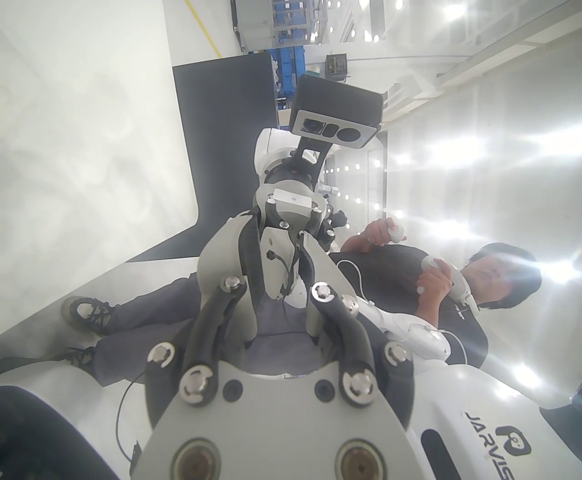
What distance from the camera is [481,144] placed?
381.7cm

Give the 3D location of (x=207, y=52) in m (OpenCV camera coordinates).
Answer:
(-0.993, -2.468, 2.730)

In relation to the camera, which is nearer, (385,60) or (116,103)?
(116,103)

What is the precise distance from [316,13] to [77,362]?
22.711ft

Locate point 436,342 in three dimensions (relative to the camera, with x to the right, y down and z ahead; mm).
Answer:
(298, 200, 409)

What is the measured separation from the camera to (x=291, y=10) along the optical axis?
13.784ft

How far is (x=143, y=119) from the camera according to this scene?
0.409 metres

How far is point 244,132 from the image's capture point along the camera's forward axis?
0.805 meters

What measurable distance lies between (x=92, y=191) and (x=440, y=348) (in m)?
0.638

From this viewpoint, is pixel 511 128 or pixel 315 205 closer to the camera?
pixel 315 205

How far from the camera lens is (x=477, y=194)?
397.8 cm

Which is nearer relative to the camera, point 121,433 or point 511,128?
point 121,433

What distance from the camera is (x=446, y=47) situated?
3938 millimetres

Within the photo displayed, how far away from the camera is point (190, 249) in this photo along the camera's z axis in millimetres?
930

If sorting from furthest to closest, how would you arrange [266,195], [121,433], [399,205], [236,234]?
[399,205]
[121,433]
[266,195]
[236,234]

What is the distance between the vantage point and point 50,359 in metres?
0.666

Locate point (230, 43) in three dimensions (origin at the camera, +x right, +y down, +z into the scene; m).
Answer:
(-0.987, -3.668, 3.877)

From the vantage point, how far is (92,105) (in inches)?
11.43

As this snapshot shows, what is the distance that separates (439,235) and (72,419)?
6.014 m

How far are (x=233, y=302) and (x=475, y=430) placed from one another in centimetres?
31.3

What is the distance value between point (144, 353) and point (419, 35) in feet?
22.378

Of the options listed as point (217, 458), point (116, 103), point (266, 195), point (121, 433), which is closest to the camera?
point (217, 458)

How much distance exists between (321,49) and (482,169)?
14.384 ft
